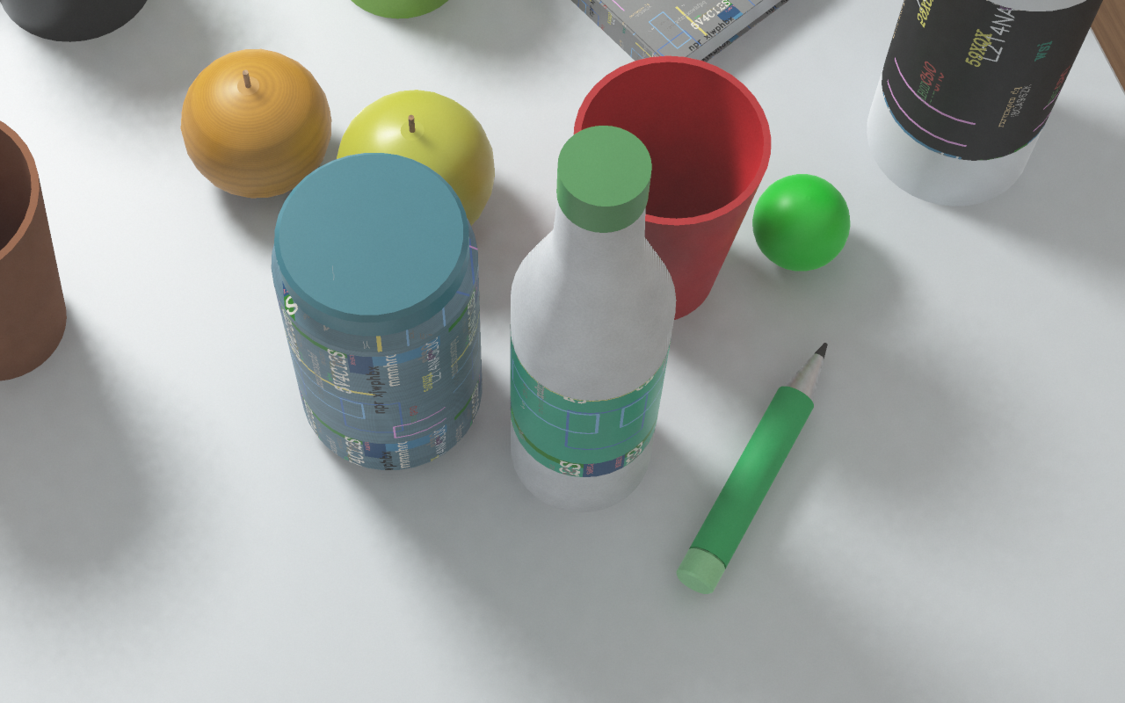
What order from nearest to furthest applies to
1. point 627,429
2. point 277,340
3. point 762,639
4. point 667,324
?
point 667,324 → point 627,429 → point 762,639 → point 277,340

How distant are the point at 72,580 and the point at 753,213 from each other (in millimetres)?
329

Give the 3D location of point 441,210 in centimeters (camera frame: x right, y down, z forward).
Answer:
(-4.4, -5.2, 70.5)

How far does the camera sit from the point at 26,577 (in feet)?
2.583

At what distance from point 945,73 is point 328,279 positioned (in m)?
0.277

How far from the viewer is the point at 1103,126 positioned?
89.5 centimetres

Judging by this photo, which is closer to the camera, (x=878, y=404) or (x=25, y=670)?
(x=25, y=670)

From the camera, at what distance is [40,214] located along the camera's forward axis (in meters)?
0.748

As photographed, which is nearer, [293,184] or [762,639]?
[762,639]

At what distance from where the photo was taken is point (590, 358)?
26.59 inches

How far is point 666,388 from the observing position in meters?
0.831

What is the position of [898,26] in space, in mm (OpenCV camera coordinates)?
(143, -138, 817)

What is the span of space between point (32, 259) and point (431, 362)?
6.55 inches

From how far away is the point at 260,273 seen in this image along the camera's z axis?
2.790ft

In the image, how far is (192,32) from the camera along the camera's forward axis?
0.905 meters

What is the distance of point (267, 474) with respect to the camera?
0.809m

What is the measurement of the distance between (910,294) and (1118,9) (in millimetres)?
1123
